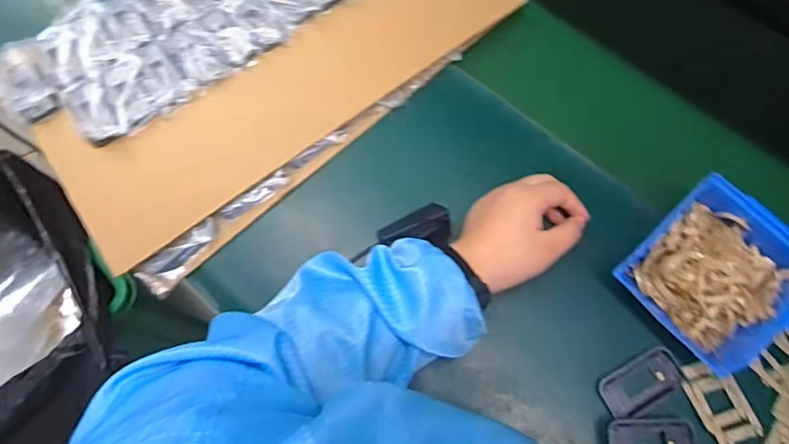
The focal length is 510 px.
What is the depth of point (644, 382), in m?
0.459
